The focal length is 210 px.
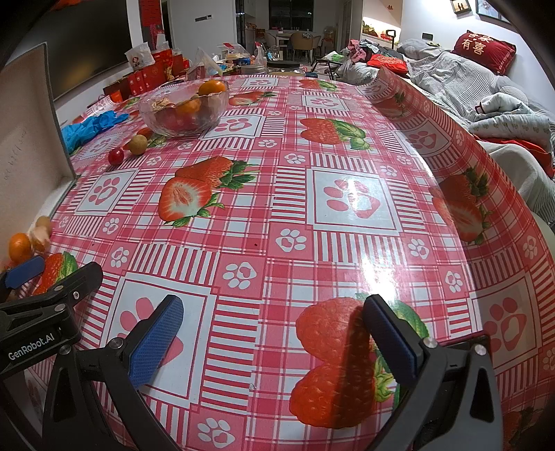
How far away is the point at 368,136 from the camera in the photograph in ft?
0.759

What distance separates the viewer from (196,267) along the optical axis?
128 millimetres

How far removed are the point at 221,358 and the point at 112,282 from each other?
0.314 feet

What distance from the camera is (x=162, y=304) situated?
0.309ft

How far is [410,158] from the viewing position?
0.666 ft

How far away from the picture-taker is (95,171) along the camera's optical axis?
0.209 m

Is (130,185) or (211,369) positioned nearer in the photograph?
(211,369)

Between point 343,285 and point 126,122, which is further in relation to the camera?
point 126,122

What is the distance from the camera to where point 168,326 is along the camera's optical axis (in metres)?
0.090

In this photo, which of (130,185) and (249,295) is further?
(130,185)

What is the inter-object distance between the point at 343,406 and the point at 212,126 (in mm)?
309

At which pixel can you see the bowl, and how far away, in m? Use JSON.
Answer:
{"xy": [184, 108], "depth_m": 0.199}

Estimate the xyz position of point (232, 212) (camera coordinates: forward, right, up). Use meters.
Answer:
(0.155, -0.029, 0.018)

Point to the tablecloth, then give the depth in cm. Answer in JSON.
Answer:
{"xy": [399, 194], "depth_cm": 16.7}

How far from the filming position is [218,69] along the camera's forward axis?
20.20 inches

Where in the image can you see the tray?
[28, 121]

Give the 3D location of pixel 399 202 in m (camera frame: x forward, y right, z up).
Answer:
(0.161, 0.112, 0.030)

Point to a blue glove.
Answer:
[90,125]

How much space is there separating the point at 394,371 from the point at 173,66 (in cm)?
299.7

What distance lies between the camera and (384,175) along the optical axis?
18.2 cm

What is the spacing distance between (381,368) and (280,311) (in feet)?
0.222
